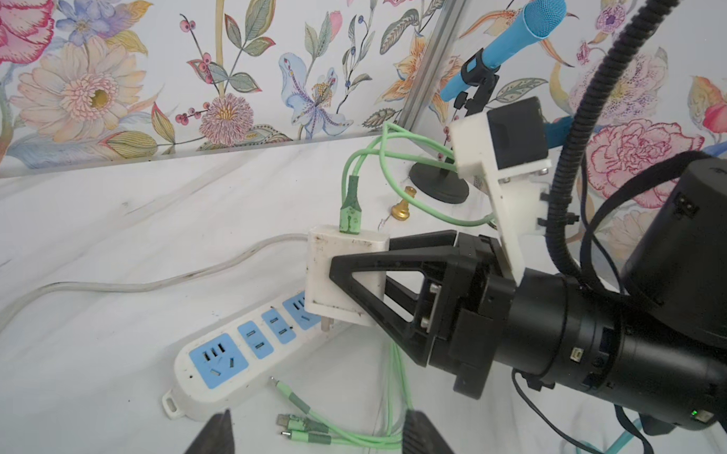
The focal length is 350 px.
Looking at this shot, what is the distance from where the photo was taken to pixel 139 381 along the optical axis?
24.5cm

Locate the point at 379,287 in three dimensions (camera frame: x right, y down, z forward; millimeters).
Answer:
(8, 36, 228)

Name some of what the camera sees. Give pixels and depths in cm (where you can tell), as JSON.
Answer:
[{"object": "green cable", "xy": [349, 199]}, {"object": "power strip", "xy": [226, 367], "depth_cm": 25.4}]

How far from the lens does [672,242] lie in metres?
0.169

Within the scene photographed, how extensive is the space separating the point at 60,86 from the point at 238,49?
0.223 metres

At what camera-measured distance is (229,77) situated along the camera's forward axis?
0.495 metres

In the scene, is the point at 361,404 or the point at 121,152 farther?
the point at 121,152

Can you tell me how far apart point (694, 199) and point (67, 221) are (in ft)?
1.504

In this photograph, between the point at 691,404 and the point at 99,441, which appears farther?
the point at 99,441

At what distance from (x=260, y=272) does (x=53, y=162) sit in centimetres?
29.5

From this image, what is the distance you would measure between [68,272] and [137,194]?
12.3cm

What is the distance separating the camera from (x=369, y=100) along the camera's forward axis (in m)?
0.758

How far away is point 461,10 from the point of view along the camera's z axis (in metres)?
0.765

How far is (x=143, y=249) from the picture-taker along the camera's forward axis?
33.1 cm

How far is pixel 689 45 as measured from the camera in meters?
0.574

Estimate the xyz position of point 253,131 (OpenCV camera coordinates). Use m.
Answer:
(-0.187, -0.150, 0.575)

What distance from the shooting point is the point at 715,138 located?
576mm

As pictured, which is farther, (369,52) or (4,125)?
(369,52)
